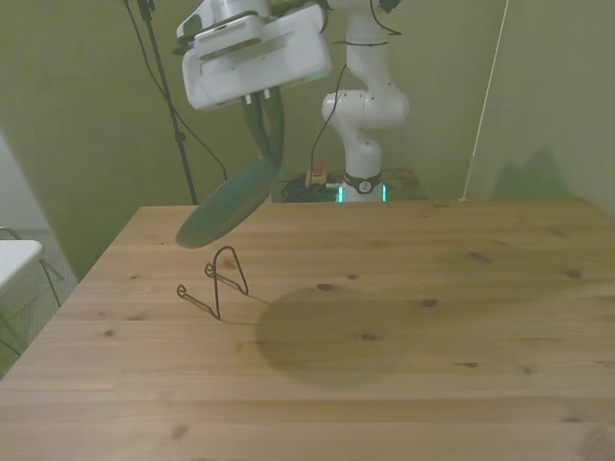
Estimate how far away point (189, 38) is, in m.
0.488
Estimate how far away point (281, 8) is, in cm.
47.0
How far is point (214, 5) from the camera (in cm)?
45.7
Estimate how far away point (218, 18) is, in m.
0.459
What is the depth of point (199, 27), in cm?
47.6
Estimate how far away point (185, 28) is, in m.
0.483
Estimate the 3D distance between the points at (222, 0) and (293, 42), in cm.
9.7
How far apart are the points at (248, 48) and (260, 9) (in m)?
0.047
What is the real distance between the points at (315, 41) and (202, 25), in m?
0.147
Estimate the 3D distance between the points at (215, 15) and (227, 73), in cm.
6.6
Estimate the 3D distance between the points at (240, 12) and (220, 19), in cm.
2.8
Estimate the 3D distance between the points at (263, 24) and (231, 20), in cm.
4.0
